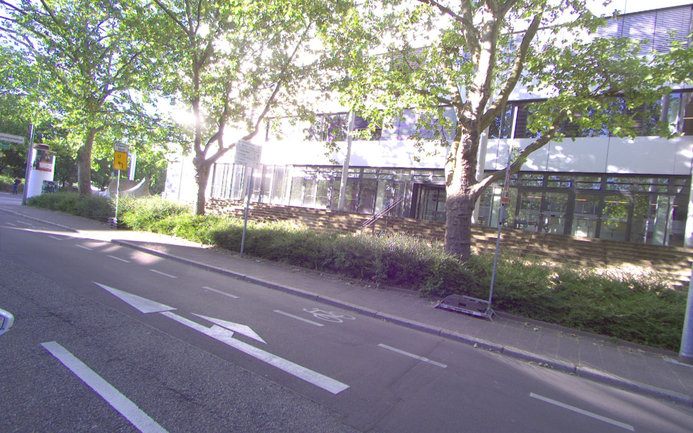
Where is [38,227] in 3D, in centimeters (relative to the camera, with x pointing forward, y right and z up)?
(1343, -1167, -5)

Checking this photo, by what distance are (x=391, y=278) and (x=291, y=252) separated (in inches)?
126

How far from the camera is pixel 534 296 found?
7.24m

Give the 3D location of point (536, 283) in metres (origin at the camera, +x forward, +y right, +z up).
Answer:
(7.29, 3.86, -1.13)

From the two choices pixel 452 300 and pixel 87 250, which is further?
pixel 87 250

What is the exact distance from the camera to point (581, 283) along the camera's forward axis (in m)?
7.66

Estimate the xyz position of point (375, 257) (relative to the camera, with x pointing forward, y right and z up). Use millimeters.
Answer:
(9067, 692, -754)

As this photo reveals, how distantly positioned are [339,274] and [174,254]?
5.04m

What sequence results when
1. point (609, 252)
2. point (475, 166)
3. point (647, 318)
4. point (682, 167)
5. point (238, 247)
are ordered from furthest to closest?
point (682, 167) → point (609, 252) → point (238, 247) → point (475, 166) → point (647, 318)

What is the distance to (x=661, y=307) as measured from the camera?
6.48 metres

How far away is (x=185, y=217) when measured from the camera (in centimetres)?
1427

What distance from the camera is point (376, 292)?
8487 mm

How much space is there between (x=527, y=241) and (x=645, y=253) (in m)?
3.75

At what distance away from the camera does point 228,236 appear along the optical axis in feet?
39.6

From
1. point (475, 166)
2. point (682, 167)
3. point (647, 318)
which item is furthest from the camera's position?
point (682, 167)

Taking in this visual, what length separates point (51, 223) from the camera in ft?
48.8

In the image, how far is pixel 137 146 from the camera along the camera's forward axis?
20.8 metres

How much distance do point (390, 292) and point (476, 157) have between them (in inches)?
149

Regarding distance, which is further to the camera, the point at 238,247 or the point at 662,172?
the point at 662,172

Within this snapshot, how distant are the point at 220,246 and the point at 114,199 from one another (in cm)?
766

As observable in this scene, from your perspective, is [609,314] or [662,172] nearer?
[609,314]

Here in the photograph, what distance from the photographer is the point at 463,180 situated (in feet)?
28.4

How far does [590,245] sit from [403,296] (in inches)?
384
